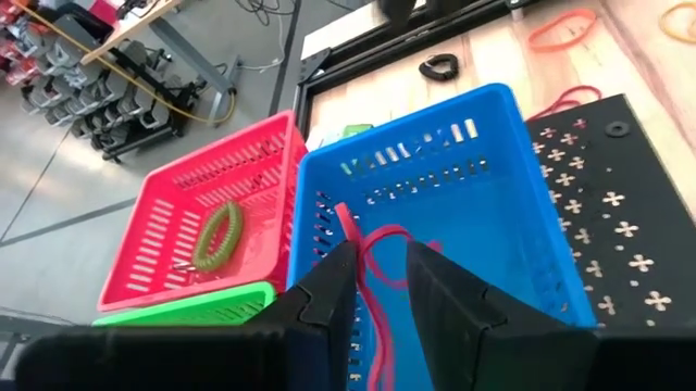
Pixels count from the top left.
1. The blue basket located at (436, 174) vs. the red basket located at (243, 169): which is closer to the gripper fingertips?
the blue basket
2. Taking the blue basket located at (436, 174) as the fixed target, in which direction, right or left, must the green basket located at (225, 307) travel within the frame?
right
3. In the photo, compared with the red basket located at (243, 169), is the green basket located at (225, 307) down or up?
down
